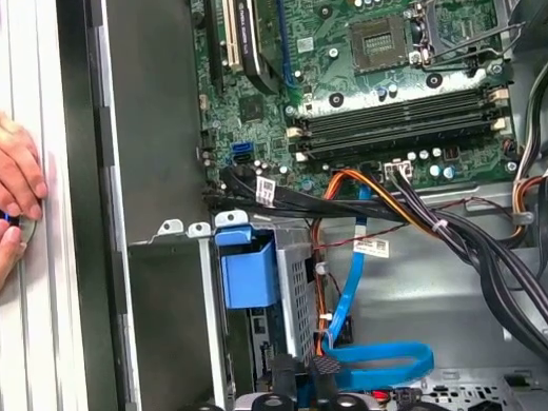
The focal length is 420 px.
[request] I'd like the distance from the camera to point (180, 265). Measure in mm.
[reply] Close to 311 millimetres.
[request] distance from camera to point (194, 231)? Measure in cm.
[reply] Maybe 21 centimetres.
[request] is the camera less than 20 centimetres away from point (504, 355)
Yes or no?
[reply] No
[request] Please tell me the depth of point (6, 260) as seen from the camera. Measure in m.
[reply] 0.41 metres from the camera.
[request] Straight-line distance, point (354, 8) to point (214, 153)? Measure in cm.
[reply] 17 centimetres
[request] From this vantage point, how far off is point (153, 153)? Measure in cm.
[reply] 27 centimetres.
